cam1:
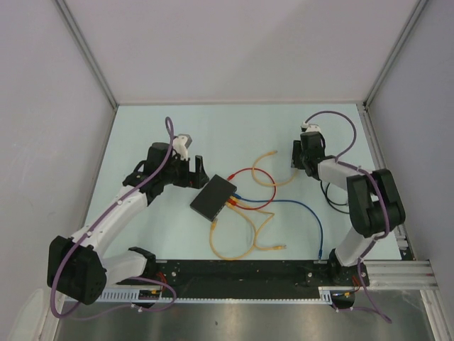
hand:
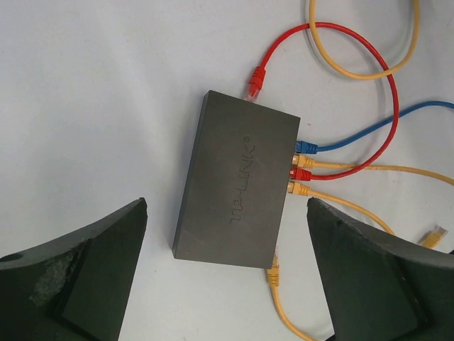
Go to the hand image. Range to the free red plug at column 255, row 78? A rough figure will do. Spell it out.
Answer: twenty-eight centimetres
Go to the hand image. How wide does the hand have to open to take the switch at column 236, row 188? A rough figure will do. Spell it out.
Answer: ten centimetres
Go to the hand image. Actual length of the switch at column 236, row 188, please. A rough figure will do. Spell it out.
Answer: fifteen centimetres
